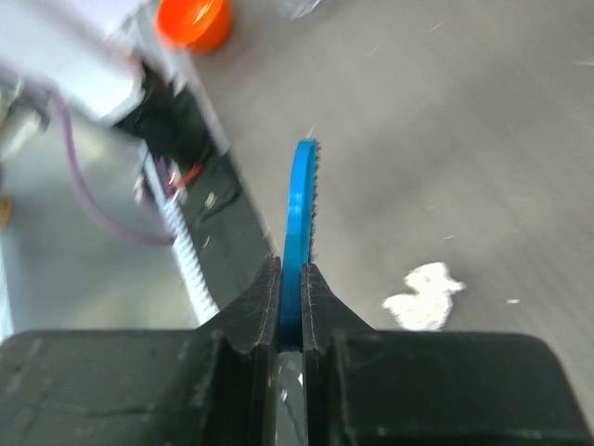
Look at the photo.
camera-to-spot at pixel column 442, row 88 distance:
39 centimeters
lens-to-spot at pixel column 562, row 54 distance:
35 centimeters
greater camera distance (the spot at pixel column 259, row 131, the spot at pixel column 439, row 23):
the spot at pixel column 259, row 131
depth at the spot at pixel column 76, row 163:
60 centimeters
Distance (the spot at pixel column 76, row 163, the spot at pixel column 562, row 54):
68 centimeters
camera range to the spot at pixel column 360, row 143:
41 centimeters
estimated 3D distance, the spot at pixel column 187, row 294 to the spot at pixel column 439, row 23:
44 centimeters
